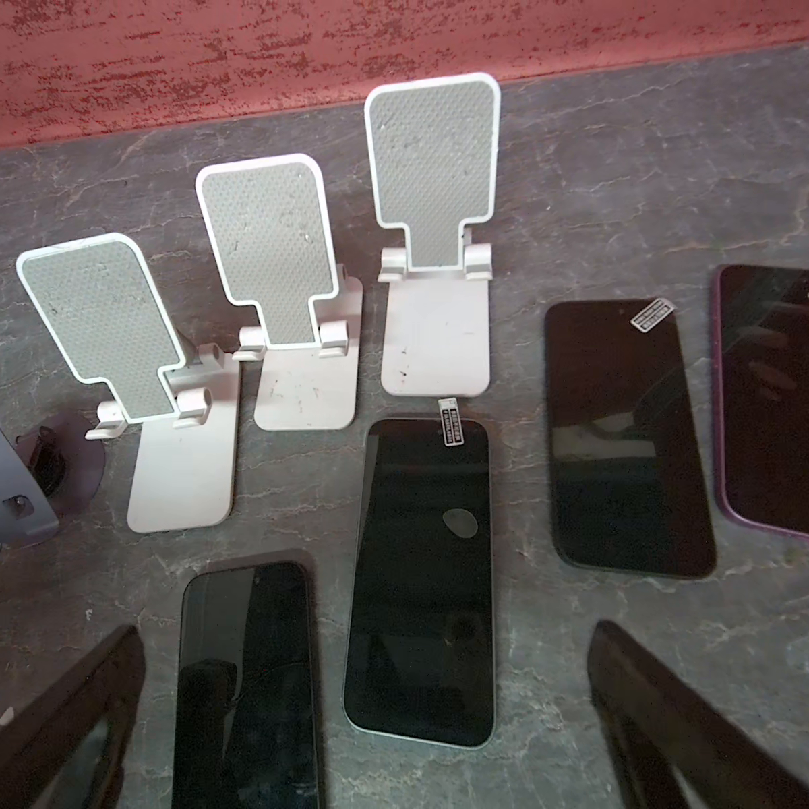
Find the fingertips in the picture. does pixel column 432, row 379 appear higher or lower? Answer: Pixel column 432, row 379 is higher in the picture.
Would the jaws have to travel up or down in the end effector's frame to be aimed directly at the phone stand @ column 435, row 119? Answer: To aim directly at the phone stand @ column 435, row 119, the end effector must shift, in its own frame, up.
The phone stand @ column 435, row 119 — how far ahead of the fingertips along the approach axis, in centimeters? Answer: 19.5cm along the approach axis.
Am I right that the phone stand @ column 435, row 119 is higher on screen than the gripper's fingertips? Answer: Yes.
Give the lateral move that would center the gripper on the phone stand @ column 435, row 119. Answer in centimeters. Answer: 4.1cm to the right to line up with the phone stand @ column 435, row 119.
